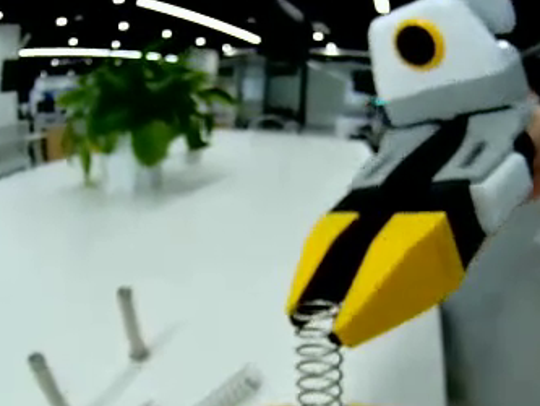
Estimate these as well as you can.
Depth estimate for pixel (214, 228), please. approx. 49 cm
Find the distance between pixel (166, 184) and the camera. approx. 73 cm
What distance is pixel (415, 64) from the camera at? approx. 15 cm
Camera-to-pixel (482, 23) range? approx. 13 cm
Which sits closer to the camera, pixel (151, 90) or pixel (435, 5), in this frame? pixel (435, 5)
